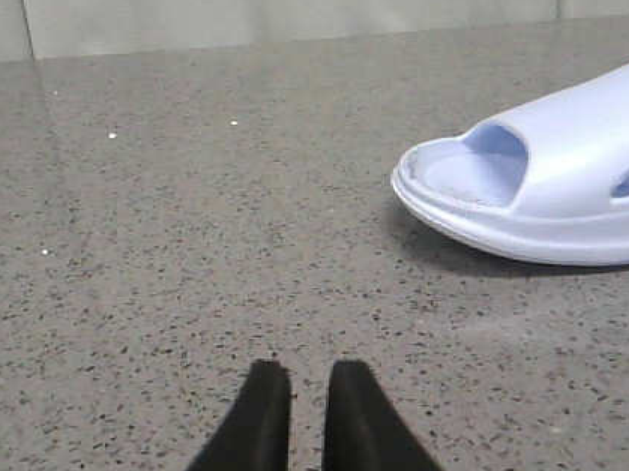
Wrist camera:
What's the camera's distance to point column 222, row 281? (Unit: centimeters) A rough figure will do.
29

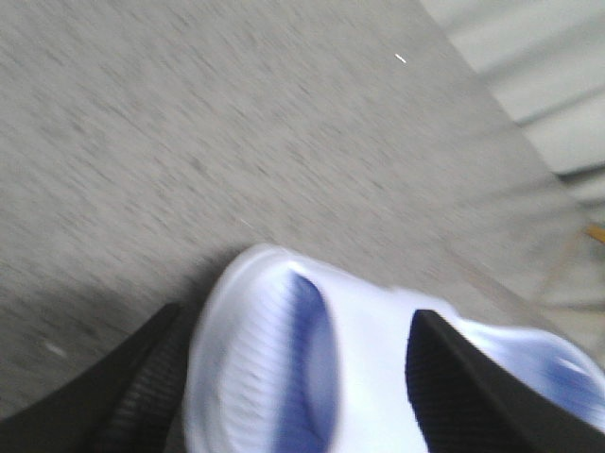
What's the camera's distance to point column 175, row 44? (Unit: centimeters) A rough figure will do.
21

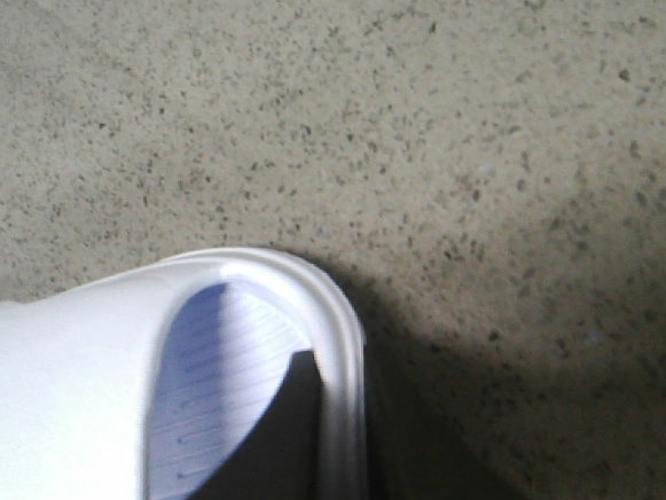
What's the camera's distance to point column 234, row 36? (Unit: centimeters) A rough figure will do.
20

